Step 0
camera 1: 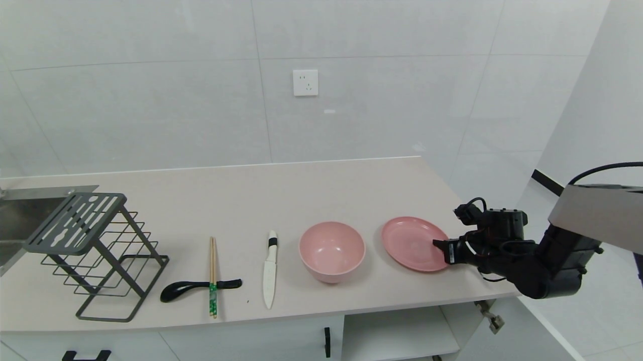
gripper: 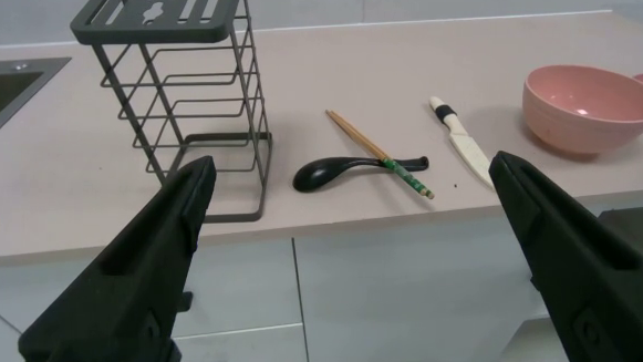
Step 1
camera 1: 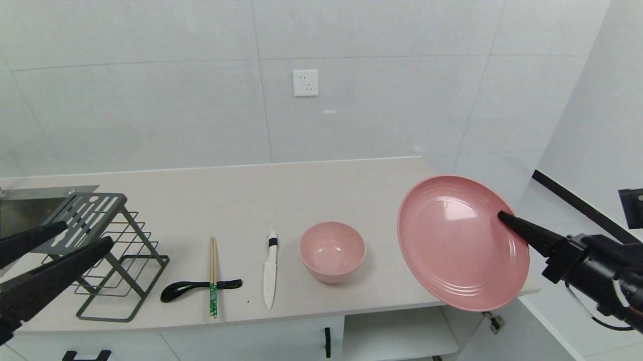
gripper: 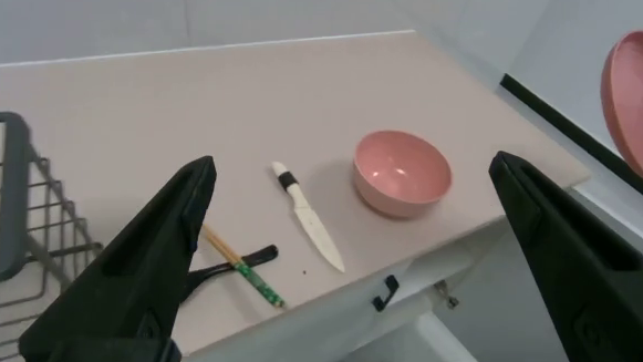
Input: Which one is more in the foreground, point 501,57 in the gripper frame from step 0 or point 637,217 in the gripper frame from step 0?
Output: point 637,217 in the gripper frame from step 0
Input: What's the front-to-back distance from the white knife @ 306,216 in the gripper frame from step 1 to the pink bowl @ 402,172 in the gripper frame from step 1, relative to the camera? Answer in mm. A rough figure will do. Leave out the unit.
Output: 79
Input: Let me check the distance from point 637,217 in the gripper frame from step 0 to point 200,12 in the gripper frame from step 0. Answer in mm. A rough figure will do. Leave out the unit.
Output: 573
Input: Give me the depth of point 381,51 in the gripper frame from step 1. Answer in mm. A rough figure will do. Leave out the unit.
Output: 914
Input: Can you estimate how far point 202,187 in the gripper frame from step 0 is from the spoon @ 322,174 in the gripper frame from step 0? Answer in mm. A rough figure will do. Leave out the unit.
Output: 297
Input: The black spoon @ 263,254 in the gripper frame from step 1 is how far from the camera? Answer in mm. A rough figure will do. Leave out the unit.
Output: 456
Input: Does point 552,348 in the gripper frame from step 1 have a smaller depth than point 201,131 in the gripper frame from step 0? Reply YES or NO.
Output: NO
